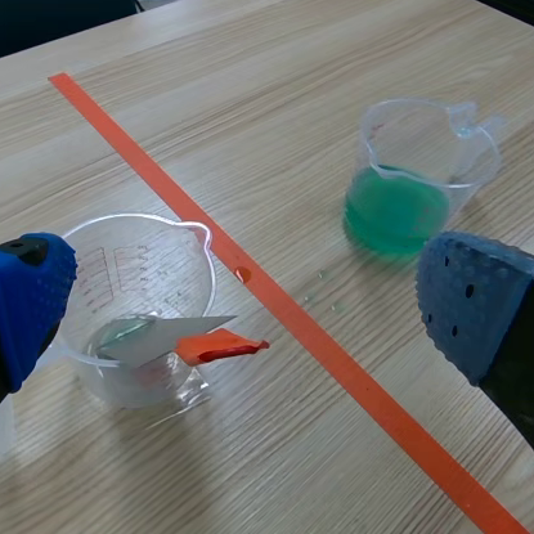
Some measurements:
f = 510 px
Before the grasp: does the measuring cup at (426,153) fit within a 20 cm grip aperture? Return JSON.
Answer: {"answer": true}
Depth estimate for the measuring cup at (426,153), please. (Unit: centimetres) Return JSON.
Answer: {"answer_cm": 39.3}
